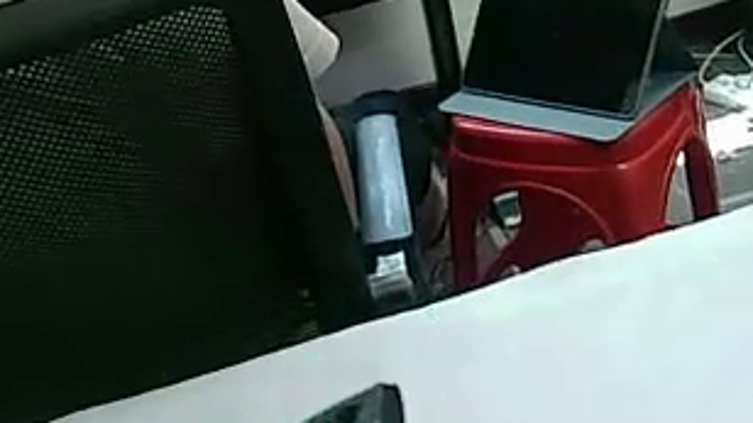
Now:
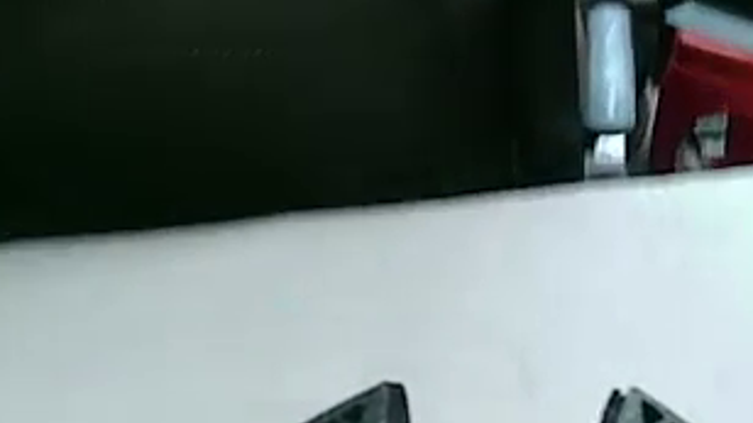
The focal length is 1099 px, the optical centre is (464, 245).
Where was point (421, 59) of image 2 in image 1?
[188, 211]
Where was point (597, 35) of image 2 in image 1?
[367, 149]
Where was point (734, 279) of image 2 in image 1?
[506, 384]
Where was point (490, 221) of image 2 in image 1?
[273, 366]
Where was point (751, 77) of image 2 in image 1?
[528, 146]
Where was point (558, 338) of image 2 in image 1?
out of view
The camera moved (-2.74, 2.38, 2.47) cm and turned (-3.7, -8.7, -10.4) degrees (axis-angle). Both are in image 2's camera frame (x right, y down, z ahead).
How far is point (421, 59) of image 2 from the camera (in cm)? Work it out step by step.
In image 1: (188, 211)
Lens distortion: small
Corrected for the turn = (188, 211) rotated by (3.7, 8.7, 10.4) degrees = (375, 108)
Shift in y = 108 - 59 = 49 px
Pixels from centre = 108 - 245 = -137 px
Depth = (focal length * move down - pixels from centre * move ahead) / shift = (1099 * 2.38 - (-137) * 2.47) / 49 = (2615.62 - (-338.39)) / 49 = 2954.01 / 49 = 60.3 cm
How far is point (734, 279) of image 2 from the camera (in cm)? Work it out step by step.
In image 1: (506, 384)
Lens distortion: small
Corrected for the turn = (506, 384) rotated by (3.7, 8.7, 10.4) degrees = (654, 335)
Shift in x = 654 - 734 = -80 px
Pixels from centre = 654 - 464 = 190 px
Depth = (focal length * move right - pixels from centre * move ahead) / shift = (1099 * (-2.74) - 190 * 2.47) / (-80) = (-3011.26 - 469.3) / (-80) = -3480.56 / (-80) = 43.5 cm
